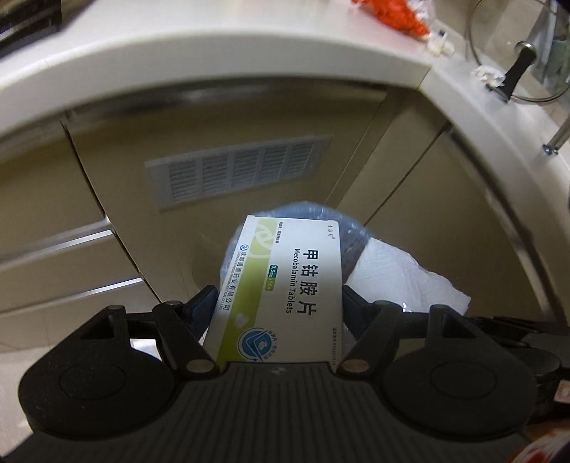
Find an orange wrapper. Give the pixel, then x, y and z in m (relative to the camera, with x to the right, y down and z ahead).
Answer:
(392, 14), at (0.181, -0.337, 0.295)

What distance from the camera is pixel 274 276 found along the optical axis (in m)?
0.138

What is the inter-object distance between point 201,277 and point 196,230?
0.654 ft

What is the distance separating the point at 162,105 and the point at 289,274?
6.66 inches

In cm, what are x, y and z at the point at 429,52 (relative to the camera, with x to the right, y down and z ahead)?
(23.1, -26.4, 29.4)

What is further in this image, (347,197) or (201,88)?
(347,197)

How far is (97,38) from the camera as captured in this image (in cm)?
12.2

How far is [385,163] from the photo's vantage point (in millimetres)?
380

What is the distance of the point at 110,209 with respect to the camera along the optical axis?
262 millimetres

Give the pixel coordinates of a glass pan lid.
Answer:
(516, 53)

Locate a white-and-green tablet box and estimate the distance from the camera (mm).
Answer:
(285, 289), 132 mm

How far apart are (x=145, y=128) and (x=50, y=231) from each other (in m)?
0.185

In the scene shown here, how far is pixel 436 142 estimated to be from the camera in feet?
0.938

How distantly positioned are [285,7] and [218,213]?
286 mm

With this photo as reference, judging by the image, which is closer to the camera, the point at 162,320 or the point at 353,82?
the point at 162,320

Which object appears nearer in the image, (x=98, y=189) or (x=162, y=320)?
(x=162, y=320)

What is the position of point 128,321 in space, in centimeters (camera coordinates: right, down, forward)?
(-5.5, 3.5, 8.2)

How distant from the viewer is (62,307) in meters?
0.382

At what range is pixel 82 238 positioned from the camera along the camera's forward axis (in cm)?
27.3

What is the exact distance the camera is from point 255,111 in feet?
0.792
